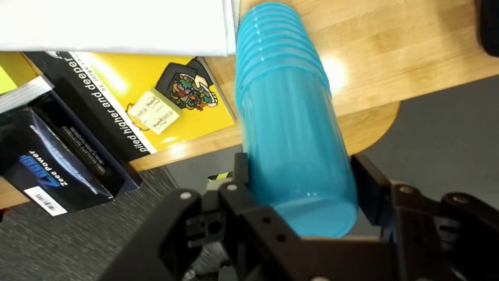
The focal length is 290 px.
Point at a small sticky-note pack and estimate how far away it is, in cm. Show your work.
Pixel: (154, 111)
Endpoints: (139, 98), (171, 123)
Size in pixels = sqrt((171 - 139)^2 + (123 - 98)^2) = 41 px
Actual size ≈ 5.1 cm
Depth = focal length * actual size / size in pixels = 290 * 5.1 / 41 = 36.1 cm
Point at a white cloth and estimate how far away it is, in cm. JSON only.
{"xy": [136, 25], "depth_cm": 30.1}
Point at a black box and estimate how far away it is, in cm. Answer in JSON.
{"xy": [66, 155], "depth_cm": 38.7}
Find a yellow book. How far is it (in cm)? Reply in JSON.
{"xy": [202, 125], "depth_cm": 40.2}
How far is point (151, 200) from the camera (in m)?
2.079
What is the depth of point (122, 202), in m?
2.096
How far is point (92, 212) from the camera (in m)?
2.185
